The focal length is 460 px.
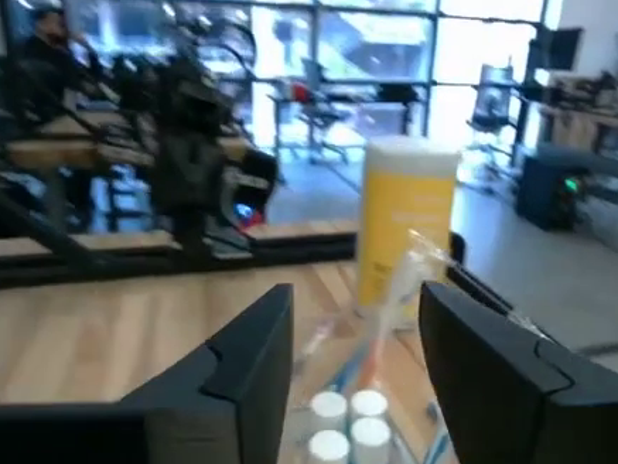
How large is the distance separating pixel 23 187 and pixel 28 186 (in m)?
0.017

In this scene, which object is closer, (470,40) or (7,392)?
(7,392)

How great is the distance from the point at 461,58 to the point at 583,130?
1656mm

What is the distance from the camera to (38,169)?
147.5 cm

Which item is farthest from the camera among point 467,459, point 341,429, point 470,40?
point 470,40

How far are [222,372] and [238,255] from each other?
24.00 inches

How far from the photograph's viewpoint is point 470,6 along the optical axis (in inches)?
174.75

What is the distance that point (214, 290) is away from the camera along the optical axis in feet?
1.992

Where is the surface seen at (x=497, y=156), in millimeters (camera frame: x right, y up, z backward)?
(1807, 729, -4360)

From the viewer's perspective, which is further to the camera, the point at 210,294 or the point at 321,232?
the point at 321,232

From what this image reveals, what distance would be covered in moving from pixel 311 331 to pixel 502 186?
3.789 m

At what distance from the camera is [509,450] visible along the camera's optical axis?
6.7 centimetres

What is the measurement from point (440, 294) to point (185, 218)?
0.590m

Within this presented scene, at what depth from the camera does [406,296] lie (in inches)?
11.37

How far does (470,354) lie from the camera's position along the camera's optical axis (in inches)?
3.08

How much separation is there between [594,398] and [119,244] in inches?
28.47

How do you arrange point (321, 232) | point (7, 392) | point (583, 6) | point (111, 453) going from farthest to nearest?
1. point (583, 6)
2. point (321, 232)
3. point (7, 392)
4. point (111, 453)

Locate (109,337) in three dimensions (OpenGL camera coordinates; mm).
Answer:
(-217, -114, -506)

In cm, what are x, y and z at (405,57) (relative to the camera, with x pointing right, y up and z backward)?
(95.0, 172.5, -449.4)

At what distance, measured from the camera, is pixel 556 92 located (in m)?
3.599

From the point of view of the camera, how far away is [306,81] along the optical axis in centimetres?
419.9

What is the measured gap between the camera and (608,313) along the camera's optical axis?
2.143 meters

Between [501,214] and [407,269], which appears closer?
[407,269]
